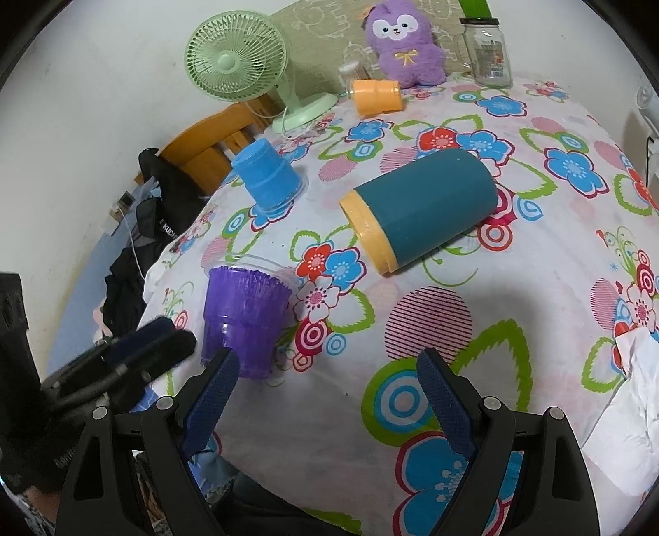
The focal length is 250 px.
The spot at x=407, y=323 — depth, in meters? about 0.162 m
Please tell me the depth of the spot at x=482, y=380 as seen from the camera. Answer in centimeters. about 12.0 cm
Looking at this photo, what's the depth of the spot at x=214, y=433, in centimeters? about 17.6 cm
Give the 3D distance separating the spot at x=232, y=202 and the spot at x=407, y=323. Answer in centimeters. about 35.5 cm
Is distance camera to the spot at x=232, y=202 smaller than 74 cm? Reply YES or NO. YES
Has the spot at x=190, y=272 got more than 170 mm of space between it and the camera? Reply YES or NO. YES
